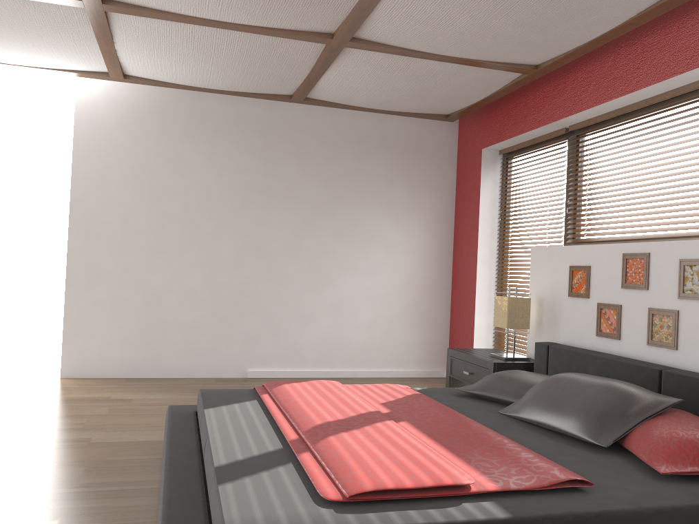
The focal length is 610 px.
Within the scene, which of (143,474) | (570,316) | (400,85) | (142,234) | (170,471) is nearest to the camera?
(170,471)

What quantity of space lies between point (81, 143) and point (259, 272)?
1.79 meters

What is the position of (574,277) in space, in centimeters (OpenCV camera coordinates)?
(143, 10, 388)

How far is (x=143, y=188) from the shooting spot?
5.10m

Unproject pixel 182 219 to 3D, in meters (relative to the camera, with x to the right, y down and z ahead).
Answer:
(-1.42, -0.36, 5.18)

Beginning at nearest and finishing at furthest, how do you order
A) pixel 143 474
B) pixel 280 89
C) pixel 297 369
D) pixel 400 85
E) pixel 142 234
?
1. pixel 143 474
2. pixel 400 85
3. pixel 280 89
4. pixel 142 234
5. pixel 297 369

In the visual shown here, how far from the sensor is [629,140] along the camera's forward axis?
3.95m

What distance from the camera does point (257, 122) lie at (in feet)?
17.6

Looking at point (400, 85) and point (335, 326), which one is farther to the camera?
point (335, 326)

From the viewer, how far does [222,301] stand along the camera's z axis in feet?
17.3

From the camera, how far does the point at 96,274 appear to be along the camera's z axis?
4994 mm

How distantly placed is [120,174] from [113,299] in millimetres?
1030

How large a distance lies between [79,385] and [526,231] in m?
3.71

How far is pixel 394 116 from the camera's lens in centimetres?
570

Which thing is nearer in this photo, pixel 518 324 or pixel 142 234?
pixel 518 324

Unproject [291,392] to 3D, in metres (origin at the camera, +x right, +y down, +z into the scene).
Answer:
(-0.28, 0.64, 2.97)

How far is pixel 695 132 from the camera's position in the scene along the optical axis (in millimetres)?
3378

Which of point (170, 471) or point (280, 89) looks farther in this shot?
point (280, 89)

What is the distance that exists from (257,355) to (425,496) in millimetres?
3731

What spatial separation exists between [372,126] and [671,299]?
324cm

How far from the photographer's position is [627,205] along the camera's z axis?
12.6 feet

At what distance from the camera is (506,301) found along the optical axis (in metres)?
4.10

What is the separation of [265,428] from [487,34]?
7.92 ft
